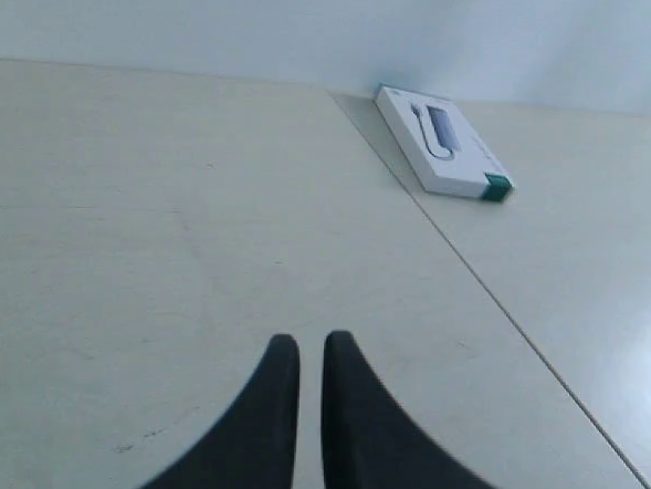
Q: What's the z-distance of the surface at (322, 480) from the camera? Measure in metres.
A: Roughly 0.315m
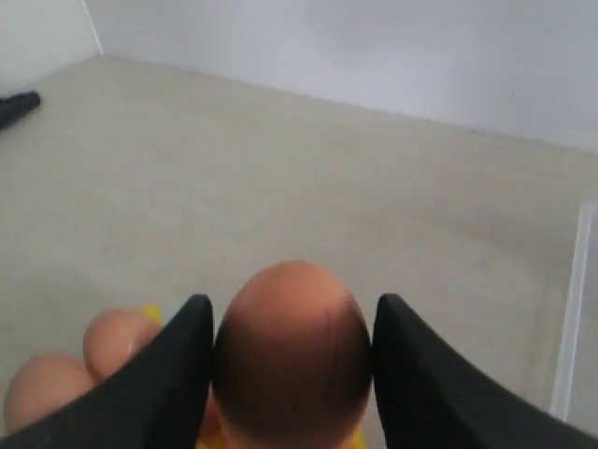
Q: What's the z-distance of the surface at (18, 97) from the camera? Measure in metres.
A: Roughly 0.666m
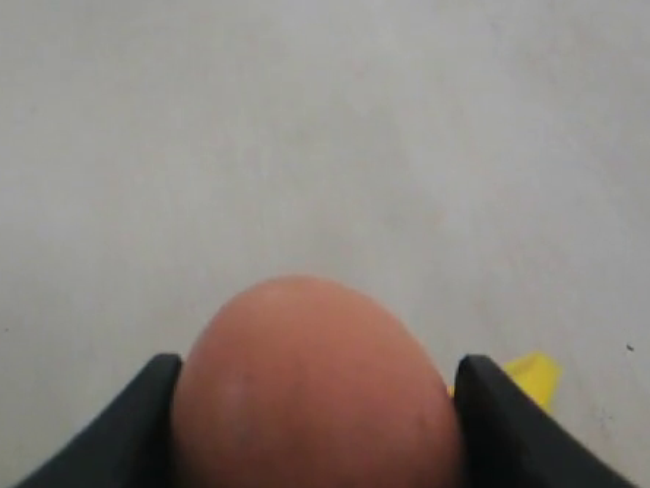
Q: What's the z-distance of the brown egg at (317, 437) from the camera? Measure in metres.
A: Roughly 0.086m
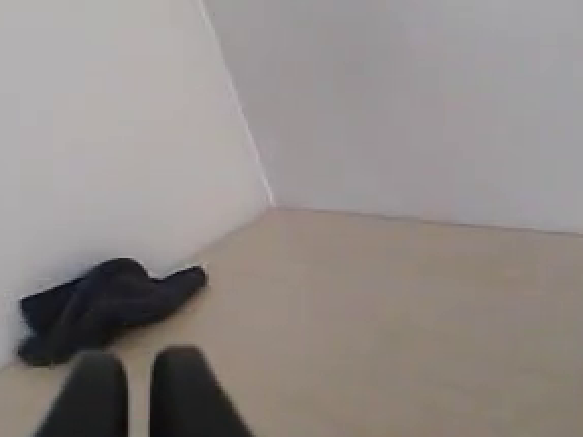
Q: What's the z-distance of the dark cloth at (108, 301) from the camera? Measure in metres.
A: Roughly 1.020m
